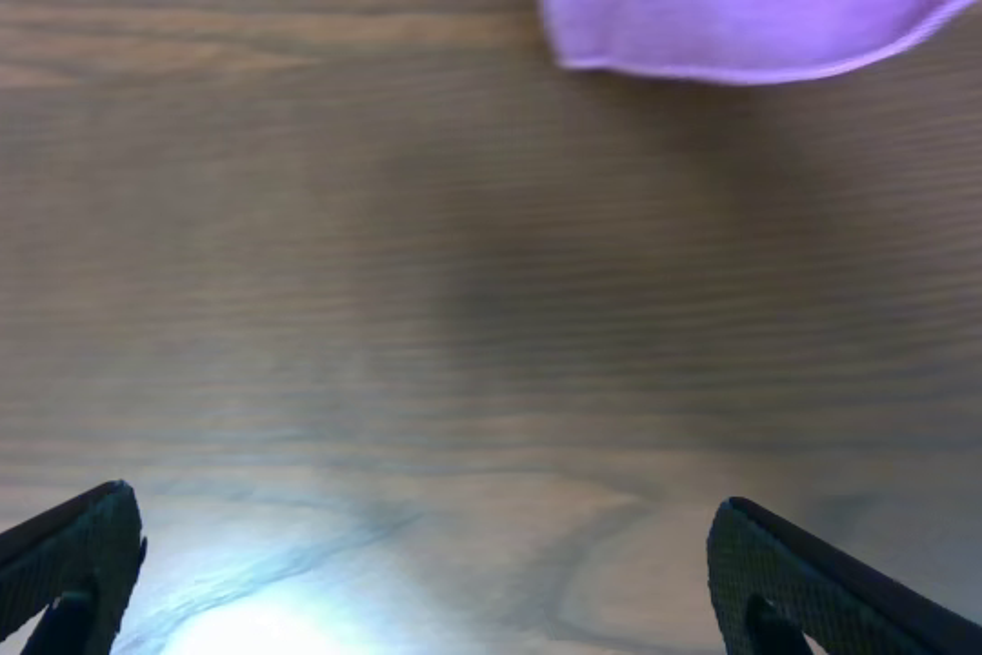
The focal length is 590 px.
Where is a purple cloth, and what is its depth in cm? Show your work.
Pixel: (728, 42)
Opposite edges: (553, 41), (921, 41)
Size in pixels = 921 - 553 = 368 px
True size ~ 13.3 cm
Depth = focal length * true size / size in pixels = 590 * 13.3 / 368 = 21.3 cm
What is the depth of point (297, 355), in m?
0.22
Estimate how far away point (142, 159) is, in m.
0.24
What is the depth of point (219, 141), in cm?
23.8
